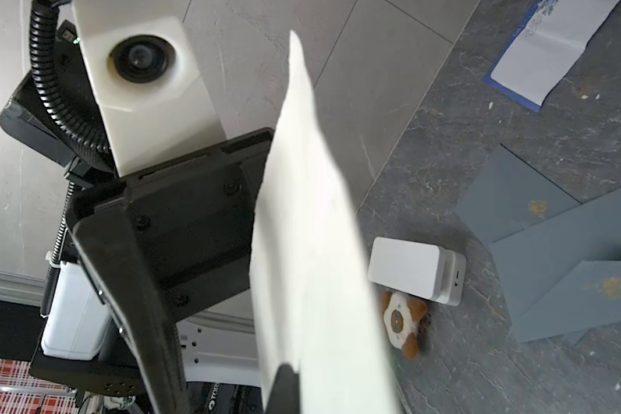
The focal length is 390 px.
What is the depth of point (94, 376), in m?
0.40
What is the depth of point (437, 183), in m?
0.62
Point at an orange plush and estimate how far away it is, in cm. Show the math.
Pixel: (402, 309)
Edge pixels: (395, 346), (406, 295)
Span in pixels = √((406 - 395)² + (346 - 295)²) = 52 px
True span ≈ 7.0 cm
Distance from the camera = focal length · true span / span in pixels = 390 · 7.0 / 52 = 52.5 cm
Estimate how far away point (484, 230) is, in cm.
52.1
